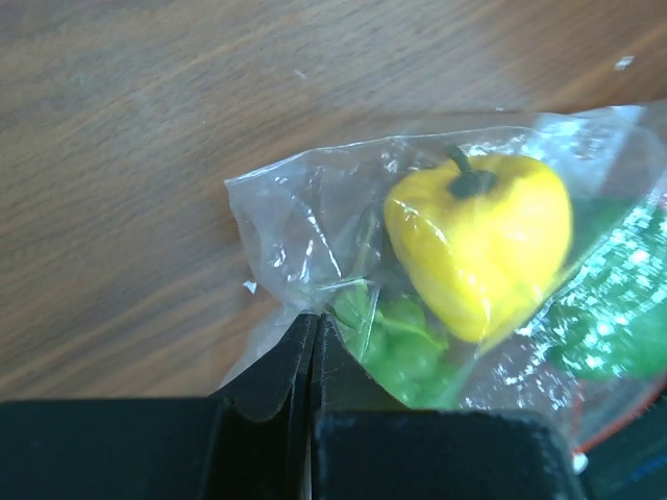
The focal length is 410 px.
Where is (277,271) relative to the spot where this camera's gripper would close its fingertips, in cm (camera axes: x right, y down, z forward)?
(-2.5, -1.5, 6.8)

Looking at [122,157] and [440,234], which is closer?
[440,234]

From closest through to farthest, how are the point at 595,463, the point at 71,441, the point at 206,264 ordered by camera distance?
the point at 71,441 < the point at 206,264 < the point at 595,463

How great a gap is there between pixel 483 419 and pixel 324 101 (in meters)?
0.184

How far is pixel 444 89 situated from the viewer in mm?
203

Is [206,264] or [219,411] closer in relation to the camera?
[219,411]

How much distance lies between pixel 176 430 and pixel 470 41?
217mm

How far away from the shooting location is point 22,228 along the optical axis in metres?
0.188

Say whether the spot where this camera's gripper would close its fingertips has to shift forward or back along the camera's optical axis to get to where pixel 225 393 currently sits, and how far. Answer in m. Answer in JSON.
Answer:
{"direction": "back", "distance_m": 0.071}

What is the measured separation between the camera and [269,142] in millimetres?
196

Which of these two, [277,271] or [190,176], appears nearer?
[190,176]

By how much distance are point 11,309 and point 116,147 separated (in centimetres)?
9.9

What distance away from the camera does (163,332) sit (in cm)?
21.9

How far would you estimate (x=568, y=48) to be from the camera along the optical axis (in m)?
0.207

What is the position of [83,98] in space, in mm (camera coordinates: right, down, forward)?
(-112, -68, 175)

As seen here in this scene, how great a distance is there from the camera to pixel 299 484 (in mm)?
74

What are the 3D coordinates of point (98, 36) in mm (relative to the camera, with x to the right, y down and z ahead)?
(-102, -91, 169)

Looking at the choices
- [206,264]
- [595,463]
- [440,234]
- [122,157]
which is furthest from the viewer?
[595,463]

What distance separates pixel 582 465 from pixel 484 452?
37.2 cm

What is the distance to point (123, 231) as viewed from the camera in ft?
0.648

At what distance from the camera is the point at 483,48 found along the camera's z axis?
0.199 meters

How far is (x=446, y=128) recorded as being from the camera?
0.688 feet

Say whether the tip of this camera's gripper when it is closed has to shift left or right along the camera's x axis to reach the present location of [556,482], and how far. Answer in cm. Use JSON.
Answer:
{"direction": "right", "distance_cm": 2.4}

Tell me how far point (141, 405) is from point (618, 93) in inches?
10.68

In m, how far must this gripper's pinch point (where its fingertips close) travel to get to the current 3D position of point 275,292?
0.077

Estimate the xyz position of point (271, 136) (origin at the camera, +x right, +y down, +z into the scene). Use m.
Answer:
(-0.033, -0.056, 0.195)

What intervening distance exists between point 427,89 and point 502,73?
0.041 meters
